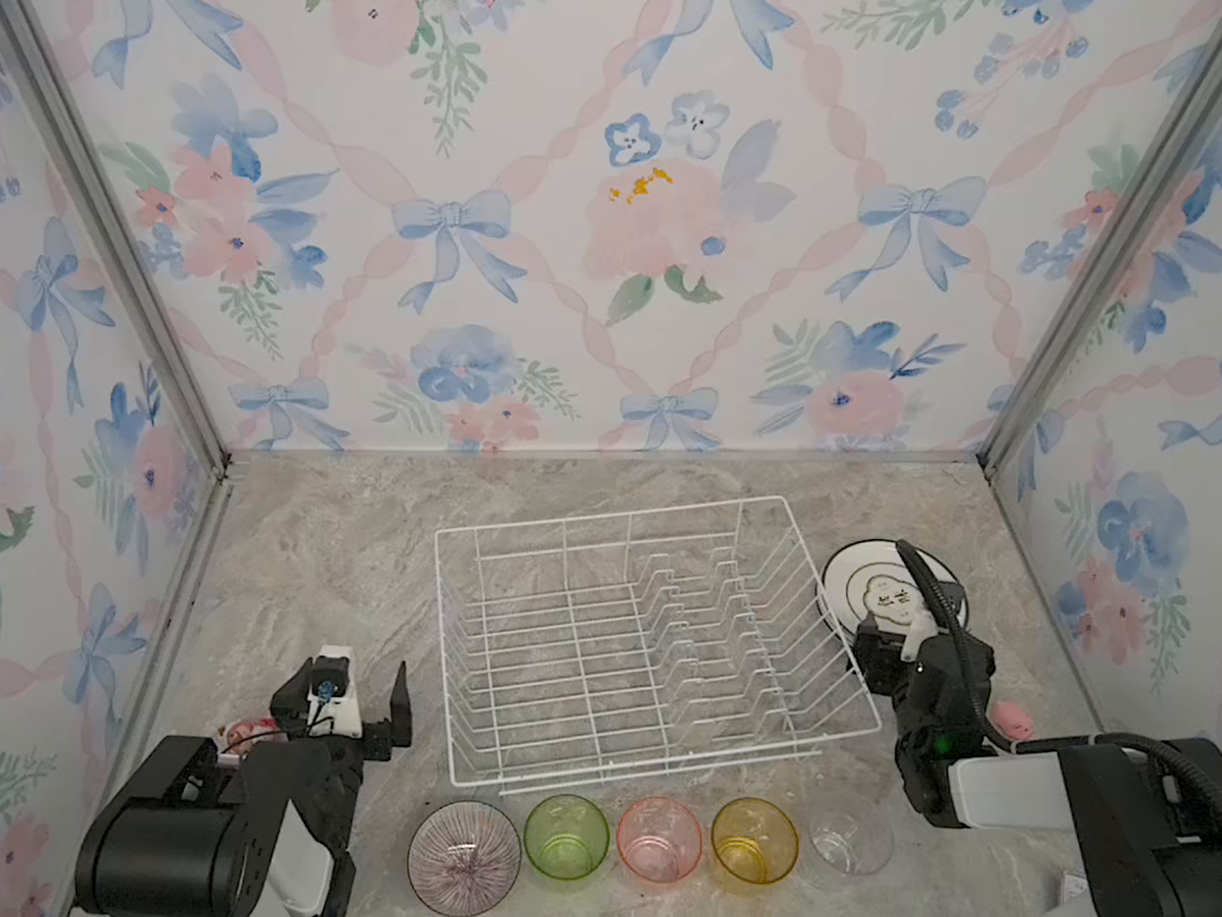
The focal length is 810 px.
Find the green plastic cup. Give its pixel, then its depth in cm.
(567, 835), 86.3 cm
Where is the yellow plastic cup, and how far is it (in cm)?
(755, 841), 85.8 cm
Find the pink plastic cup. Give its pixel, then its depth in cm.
(660, 840), 86.3 cm
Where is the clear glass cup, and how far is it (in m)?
(843, 843), 0.866 m
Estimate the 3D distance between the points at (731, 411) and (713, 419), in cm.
2.9
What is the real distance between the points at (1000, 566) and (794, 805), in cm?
47.5
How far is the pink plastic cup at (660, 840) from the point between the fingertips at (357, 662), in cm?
37.7
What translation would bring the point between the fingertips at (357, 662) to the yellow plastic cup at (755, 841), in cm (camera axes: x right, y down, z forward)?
42.7, 18.4, -3.0
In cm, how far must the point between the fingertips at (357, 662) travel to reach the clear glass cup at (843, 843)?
55.6
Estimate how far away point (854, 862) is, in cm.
85.1
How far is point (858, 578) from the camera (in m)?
1.06
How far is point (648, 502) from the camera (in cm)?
118.0
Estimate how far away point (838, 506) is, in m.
1.18
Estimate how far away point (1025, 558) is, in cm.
117.5
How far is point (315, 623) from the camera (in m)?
1.05
